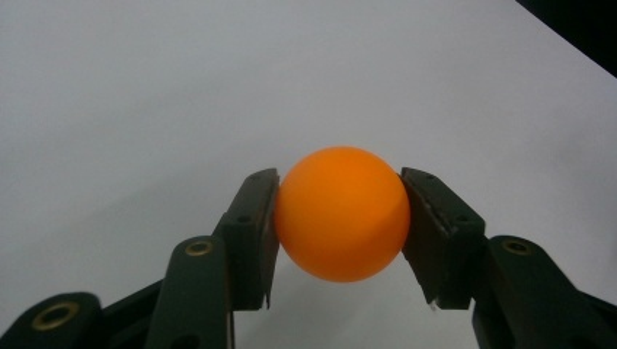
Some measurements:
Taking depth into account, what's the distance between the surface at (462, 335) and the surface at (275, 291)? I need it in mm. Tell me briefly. Going straight from the surface at (462, 335) to the surface at (275, 291) covers 102 mm.
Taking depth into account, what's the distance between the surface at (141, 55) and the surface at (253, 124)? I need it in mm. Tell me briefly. Going straight from the surface at (141, 55) to the surface at (253, 124) covers 86 mm.
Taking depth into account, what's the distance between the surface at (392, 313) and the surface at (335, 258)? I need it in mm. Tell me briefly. Going straight from the surface at (392, 313) to the surface at (335, 258) covers 105 mm.
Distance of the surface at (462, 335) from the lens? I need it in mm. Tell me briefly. The distance from the camera to the surface at (462, 335) is 167 mm.
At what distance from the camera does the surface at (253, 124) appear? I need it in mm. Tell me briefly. The surface at (253, 124) lies at roughly 199 mm from the camera.
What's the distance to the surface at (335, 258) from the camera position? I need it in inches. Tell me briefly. The surface at (335, 258) is at a depth of 3.1 in.
